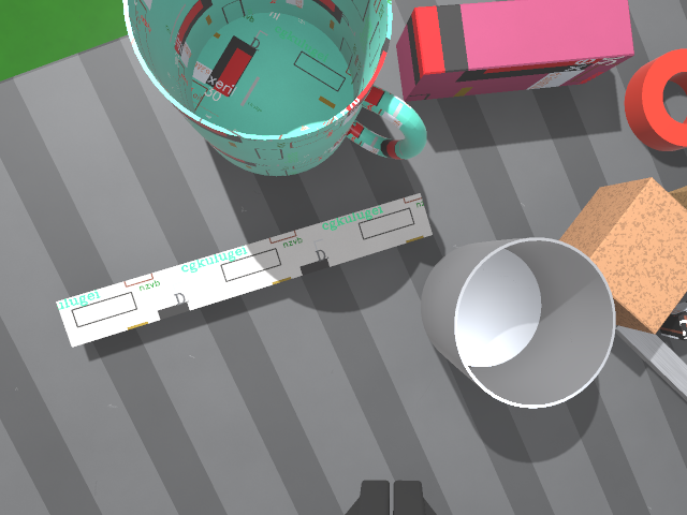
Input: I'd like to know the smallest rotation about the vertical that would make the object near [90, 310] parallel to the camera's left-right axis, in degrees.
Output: 17
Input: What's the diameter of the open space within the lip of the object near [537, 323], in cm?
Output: 7.8
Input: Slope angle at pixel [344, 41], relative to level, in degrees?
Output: 89
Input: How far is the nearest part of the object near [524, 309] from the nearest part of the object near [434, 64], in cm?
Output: 8.8
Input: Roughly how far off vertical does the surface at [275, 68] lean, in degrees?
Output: 90
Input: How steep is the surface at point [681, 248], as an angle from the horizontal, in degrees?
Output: 0
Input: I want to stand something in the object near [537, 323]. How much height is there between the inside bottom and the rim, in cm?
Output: 7.9
